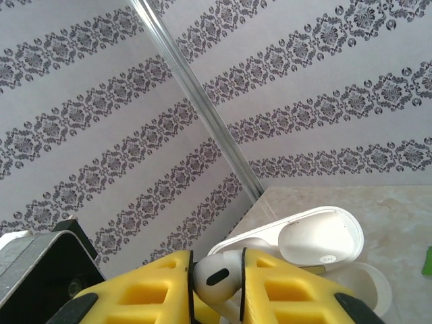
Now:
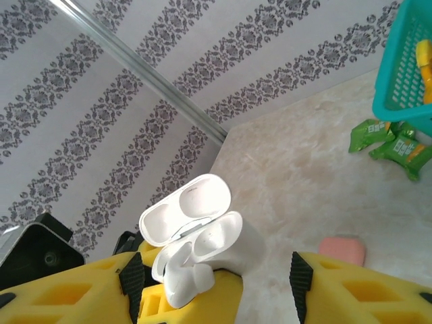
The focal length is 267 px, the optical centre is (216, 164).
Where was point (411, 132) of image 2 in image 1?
out of view
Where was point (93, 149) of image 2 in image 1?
[130, 168]
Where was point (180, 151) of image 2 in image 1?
[212, 195]
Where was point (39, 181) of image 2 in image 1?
[66, 186]
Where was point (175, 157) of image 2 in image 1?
[205, 199]
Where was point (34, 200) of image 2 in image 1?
[54, 203]
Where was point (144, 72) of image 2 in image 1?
[203, 107]
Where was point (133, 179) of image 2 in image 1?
[157, 211]
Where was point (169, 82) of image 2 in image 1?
[224, 123]
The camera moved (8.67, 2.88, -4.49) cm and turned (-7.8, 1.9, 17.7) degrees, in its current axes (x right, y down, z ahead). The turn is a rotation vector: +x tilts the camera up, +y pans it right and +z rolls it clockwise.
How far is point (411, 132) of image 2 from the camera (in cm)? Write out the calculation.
Same point in image 1: out of view, so can't triangulate
Estimated depth ≈ 36.9 cm
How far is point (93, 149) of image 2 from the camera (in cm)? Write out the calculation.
Same point in image 1: (130, 168)
Lens distortion: small
With the camera's turn undone = (130, 168) rotated by (7.8, -1.9, -17.7) degrees = (120, 160)
Disparity in x = 120 − 93 = 27 px
Pixels from centre = 120 − 216 = -96 px
Depth = (focal length × move right − pixels from centre × move ahead) / disparity = (267 × 8.67 − (-96) × (-4.49)) / 27 = (2314.89 − 431.04) / 27 = 1883.85 / 27 = 69.8 cm
